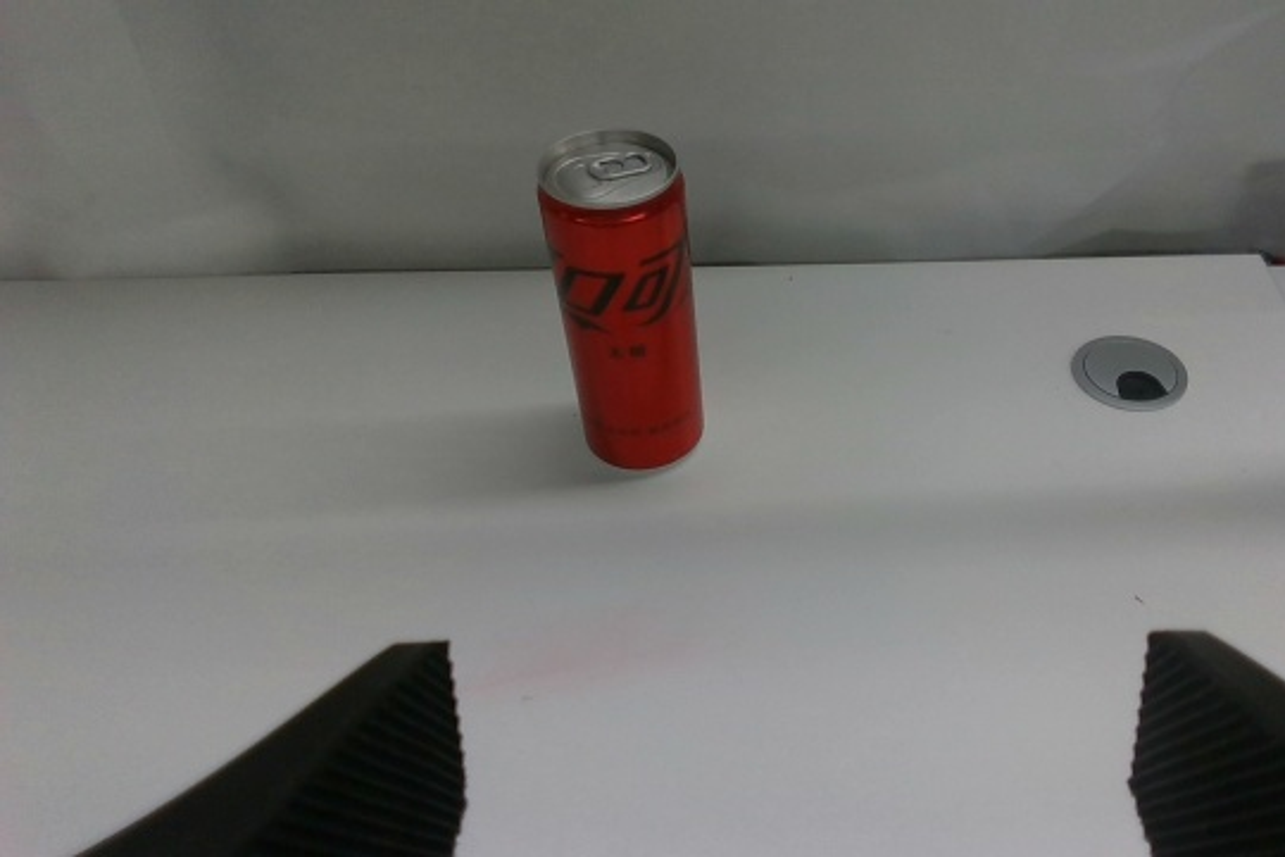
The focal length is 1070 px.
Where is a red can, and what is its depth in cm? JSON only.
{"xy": [610, 179], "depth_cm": 41.0}
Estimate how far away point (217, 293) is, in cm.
61.0
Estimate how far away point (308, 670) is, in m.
0.424
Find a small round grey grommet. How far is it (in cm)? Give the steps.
Position in the image: (1129, 370)
Edges: (1071, 365), (1187, 381)
Apparent size = sqrt((1187 - 1071)^2 + (381 - 365)^2) = 117 px
Actual size: about 5.7 cm
Distance from the camera = focal length * actual size / apparent size = 1070 * 5.7 / 117 = 52.1 cm
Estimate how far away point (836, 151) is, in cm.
60.3
